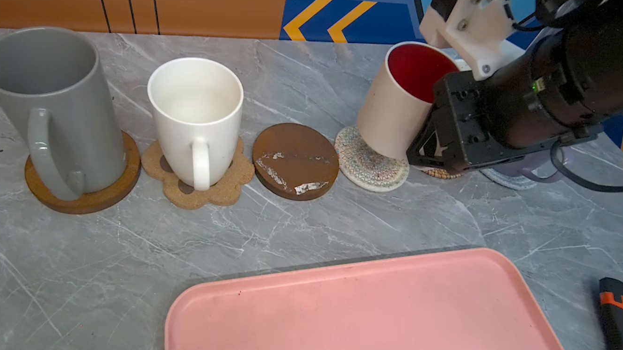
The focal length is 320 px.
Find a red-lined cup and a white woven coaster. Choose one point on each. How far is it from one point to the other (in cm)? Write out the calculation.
Red-lined cup: at (398, 101), depth ~ 29.6 cm
White woven coaster: at (371, 169), depth ~ 40.6 cm
Offset in the image plane ~ 4.6 cm
Depth offset = 40.6 - 29.6 = 11.0 cm
Total distance = sqrt(offset in the image plane**2 + depth offset**2) = sqrt(4.6**2 + 11.0**2) = 11.9 cm
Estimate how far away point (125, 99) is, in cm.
40.6
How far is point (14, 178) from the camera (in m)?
0.33
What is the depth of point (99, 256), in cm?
30.0
